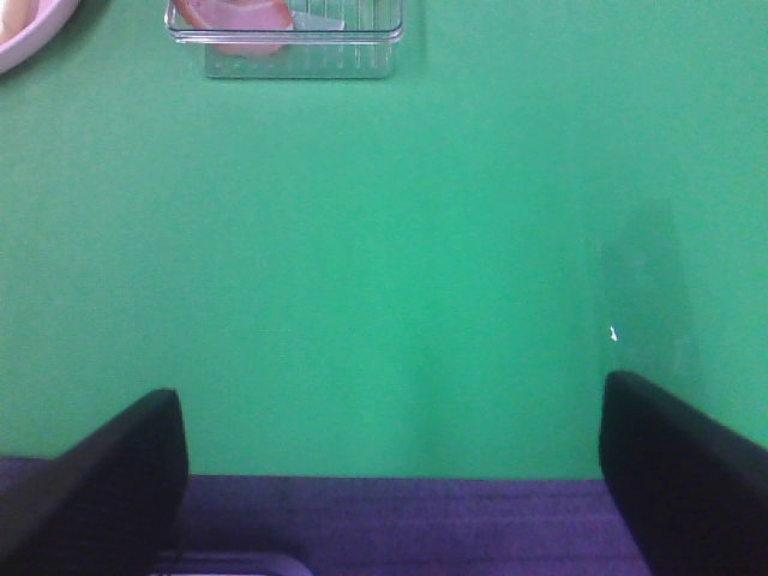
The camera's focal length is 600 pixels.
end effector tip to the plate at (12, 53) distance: 36.2 centimeters.
